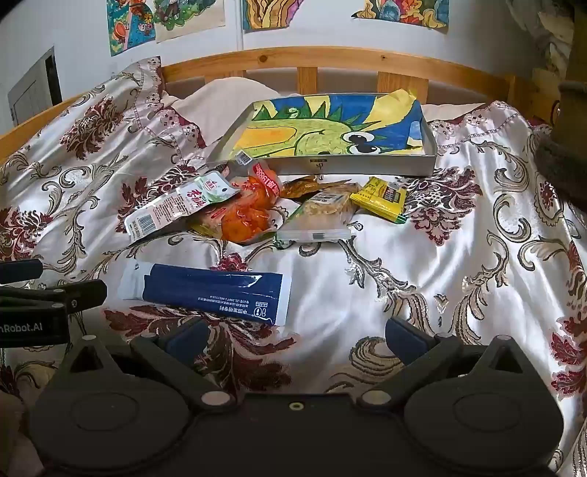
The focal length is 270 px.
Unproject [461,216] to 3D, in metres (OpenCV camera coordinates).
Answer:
(0.173, -0.039, 0.251)

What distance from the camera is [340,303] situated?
0.22 metres

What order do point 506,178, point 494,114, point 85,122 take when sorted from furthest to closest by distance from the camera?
point 85,122 > point 494,114 > point 506,178

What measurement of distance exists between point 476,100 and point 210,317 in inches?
27.02

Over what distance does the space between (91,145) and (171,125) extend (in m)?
0.19

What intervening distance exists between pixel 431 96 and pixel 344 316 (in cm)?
57.2

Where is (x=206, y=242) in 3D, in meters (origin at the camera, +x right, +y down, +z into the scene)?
(-0.090, -0.012, 0.263)

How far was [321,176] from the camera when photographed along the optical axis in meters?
0.38

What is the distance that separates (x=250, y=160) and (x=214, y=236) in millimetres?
145

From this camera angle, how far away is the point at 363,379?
16.2 centimetres

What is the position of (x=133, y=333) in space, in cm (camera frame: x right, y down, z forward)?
(-11.6, 5.6, 16.4)

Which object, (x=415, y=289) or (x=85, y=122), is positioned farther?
(x=85, y=122)

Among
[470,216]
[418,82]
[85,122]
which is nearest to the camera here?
[470,216]

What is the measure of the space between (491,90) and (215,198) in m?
0.63

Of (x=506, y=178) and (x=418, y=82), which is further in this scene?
(x=418, y=82)

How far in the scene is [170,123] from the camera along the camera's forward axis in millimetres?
495

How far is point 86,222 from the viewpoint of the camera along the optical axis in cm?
30.1

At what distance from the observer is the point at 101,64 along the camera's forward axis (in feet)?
2.14

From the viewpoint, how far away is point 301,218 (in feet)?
0.76

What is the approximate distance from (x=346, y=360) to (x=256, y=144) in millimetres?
420

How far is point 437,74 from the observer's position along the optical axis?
1.479 ft

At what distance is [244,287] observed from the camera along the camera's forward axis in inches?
9.02

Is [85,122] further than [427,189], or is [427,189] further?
[85,122]
